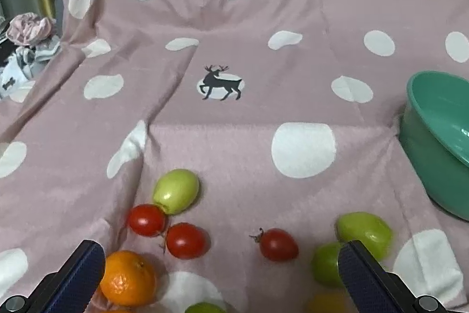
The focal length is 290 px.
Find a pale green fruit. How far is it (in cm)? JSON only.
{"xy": [176, 191], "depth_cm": 24.3}
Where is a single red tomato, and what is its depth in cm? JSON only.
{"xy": [278, 244], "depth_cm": 20.7}
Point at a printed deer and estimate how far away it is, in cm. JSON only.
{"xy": [220, 83], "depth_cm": 41.4}
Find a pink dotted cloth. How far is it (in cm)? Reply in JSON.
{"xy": [272, 73], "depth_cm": 42.9}
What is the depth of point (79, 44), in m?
0.53
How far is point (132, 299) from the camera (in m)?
0.17
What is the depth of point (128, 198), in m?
0.24
